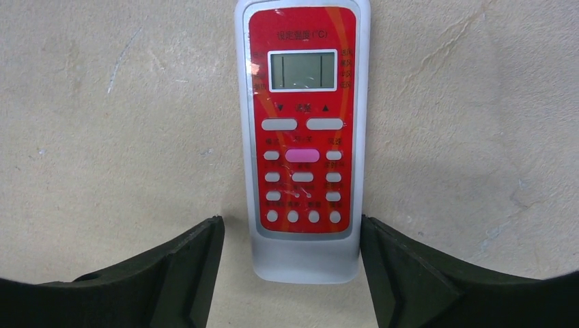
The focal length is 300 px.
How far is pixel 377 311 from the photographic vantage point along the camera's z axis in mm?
120

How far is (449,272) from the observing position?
7.3cm

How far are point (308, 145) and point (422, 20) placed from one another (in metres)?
0.072

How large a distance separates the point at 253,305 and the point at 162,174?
3.62 inches

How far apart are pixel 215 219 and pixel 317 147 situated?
0.060 metres

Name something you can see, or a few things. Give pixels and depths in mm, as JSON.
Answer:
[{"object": "remote control", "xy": [302, 137], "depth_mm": 126}]

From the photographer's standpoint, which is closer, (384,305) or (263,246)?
(384,305)

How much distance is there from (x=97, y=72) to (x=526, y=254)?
23.4cm

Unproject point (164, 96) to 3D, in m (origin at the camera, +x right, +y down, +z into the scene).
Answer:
(-0.063, -0.035, 0.143)

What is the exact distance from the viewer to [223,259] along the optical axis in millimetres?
166

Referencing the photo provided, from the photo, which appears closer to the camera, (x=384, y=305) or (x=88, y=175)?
(x=384, y=305)

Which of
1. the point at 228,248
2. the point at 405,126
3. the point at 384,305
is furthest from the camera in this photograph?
the point at 228,248

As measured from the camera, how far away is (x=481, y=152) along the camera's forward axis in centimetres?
13.9

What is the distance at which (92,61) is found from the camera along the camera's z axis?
140 millimetres

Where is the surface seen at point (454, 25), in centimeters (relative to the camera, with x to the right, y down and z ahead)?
(6.8, -6.1, 12.5)

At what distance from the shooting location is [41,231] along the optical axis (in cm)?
17.1

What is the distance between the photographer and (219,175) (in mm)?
152

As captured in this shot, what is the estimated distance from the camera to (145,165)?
0.504 ft
